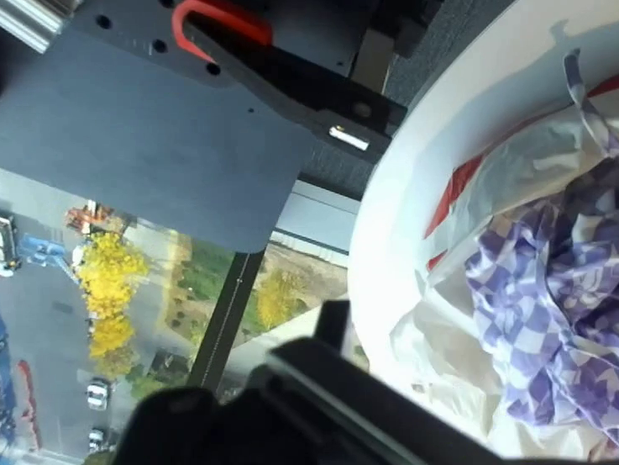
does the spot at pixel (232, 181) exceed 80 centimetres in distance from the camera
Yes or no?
No.
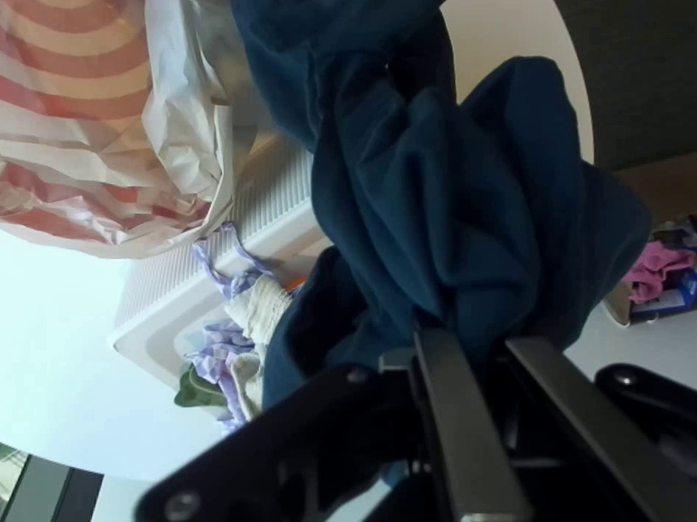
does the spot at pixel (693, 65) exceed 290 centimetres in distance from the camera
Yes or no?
No.
